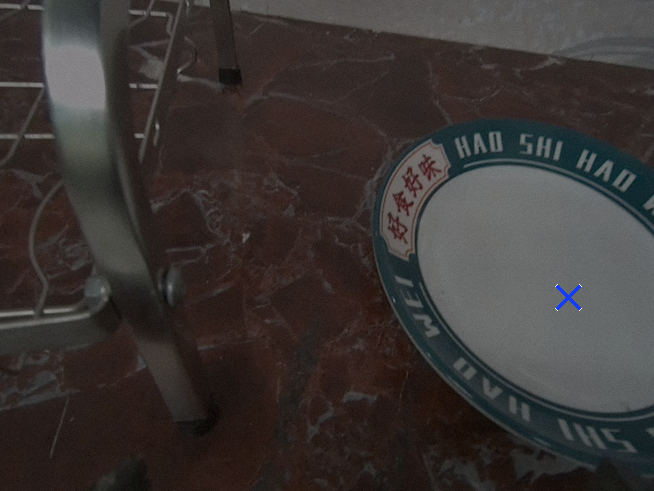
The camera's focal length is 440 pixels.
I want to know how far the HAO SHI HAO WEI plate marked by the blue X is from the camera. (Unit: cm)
approx. 23.3cm
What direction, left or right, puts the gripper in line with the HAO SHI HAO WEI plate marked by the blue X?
right
